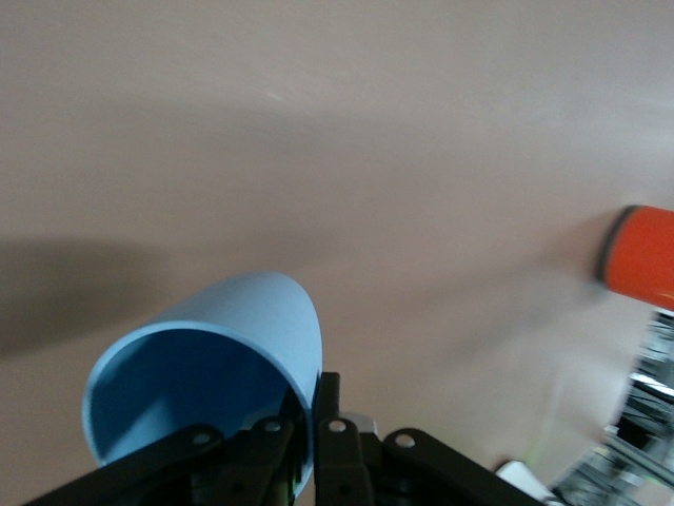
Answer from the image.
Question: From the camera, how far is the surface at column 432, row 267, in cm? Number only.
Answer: 48.4

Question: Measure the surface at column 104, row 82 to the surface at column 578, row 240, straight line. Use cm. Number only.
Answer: 72.2

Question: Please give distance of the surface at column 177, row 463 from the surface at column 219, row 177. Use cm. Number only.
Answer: 23.4

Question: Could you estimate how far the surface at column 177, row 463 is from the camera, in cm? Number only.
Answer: 10.2

